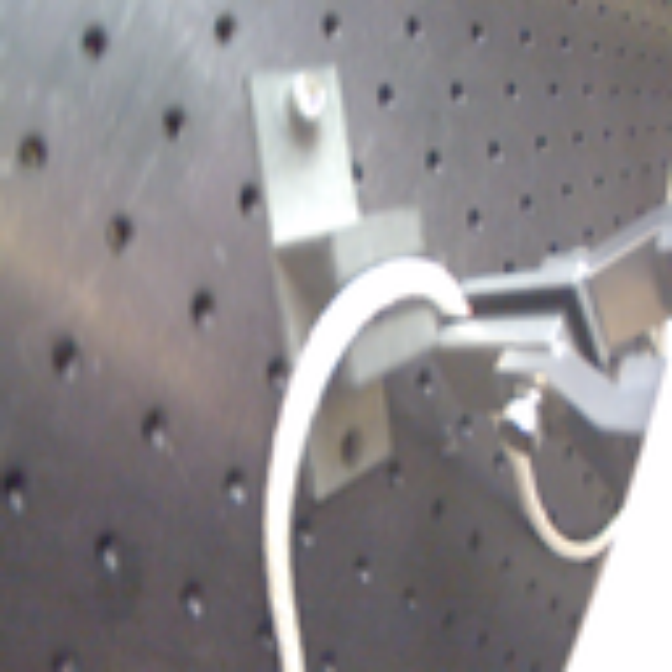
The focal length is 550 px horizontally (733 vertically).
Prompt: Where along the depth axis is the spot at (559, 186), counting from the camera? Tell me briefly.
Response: 22.4 centimetres.

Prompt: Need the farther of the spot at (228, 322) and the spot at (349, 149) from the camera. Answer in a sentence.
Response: The spot at (349, 149) lies farther out.

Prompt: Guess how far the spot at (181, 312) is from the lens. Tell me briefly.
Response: About 12.5 centimetres.

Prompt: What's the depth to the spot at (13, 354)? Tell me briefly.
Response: Close to 10.2 centimetres.

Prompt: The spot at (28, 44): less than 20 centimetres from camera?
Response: Yes

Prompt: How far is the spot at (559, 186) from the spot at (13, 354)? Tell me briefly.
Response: Roughly 21.0 centimetres in a straight line.

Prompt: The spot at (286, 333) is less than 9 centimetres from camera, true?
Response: No

